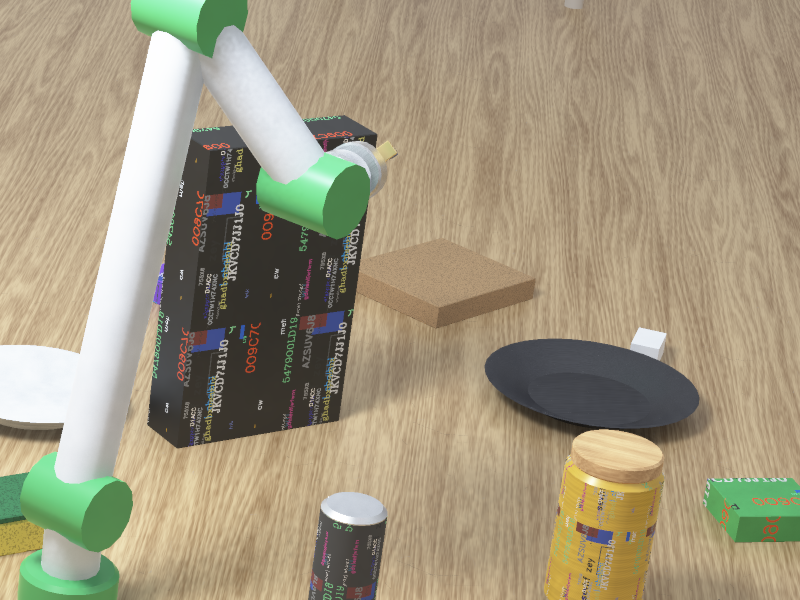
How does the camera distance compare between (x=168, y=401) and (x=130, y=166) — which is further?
(x=168, y=401)

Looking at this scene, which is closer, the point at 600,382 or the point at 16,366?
the point at 16,366

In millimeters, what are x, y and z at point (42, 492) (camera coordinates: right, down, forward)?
(-283, 152, 2166)

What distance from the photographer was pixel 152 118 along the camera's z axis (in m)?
2.10

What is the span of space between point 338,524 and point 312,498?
0.33 metres

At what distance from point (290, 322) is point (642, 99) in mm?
1317

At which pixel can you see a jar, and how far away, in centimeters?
(605, 518), 227.1 centimeters

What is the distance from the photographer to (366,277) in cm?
292.9

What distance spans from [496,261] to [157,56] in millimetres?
982

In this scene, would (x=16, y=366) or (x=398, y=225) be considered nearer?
(x=16, y=366)

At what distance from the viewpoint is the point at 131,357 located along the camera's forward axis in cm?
214.3

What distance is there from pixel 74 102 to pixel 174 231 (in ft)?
3.20

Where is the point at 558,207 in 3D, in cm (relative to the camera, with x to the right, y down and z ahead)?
(19.0, -11.1, 328.8)

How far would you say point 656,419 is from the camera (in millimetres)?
2704

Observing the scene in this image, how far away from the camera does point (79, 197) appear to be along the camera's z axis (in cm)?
310.2

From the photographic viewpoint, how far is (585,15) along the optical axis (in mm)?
4118

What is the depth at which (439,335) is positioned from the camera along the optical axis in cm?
286.1

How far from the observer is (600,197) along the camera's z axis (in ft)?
10.97
